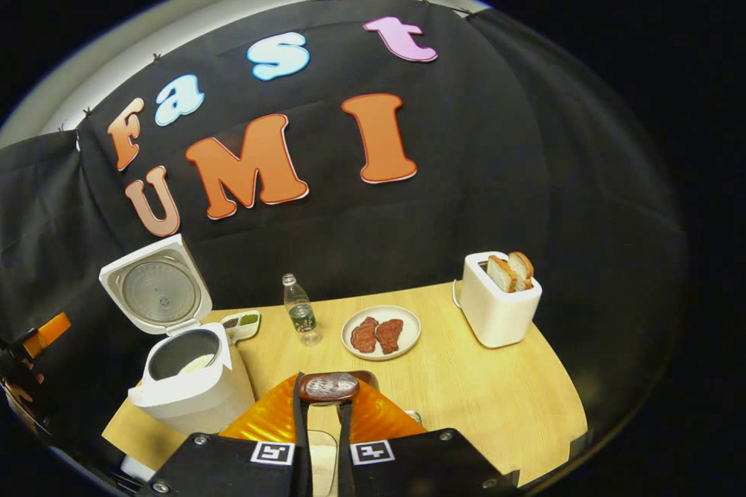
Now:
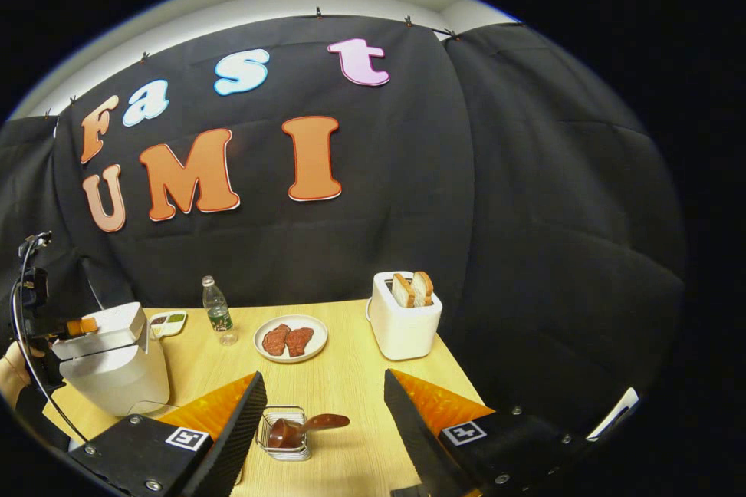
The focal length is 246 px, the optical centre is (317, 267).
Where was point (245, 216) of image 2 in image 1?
[315, 205]
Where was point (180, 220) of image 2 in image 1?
[243, 216]
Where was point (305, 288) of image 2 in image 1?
[386, 277]
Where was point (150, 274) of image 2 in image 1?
[215, 277]
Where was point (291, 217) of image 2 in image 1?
[366, 201]
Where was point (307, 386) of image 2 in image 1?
[405, 384]
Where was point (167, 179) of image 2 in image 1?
[222, 173]
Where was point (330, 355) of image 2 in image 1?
[424, 348]
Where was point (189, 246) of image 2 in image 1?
[256, 242]
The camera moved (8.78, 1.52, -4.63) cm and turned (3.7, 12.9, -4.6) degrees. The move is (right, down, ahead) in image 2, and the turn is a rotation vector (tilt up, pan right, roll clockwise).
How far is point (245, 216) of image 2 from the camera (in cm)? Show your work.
Same point in image 1: (315, 205)
Lens distortion: too large to triangulate
Estimated depth ≈ 77.4 cm
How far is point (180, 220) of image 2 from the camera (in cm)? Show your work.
Same point in image 1: (243, 216)
Lens distortion: too large to triangulate
Estimated depth ≈ 76.5 cm
